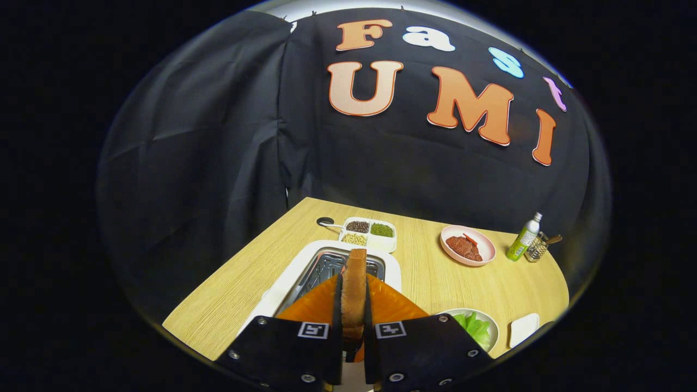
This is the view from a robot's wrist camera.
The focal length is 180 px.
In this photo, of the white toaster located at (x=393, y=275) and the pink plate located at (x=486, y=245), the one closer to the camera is the white toaster.
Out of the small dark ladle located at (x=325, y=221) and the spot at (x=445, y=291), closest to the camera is the spot at (x=445, y=291).
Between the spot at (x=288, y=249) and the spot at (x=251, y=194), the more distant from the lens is the spot at (x=251, y=194).
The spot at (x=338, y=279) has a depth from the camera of 13 cm.
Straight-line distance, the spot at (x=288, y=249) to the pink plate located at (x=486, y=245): 61 cm.
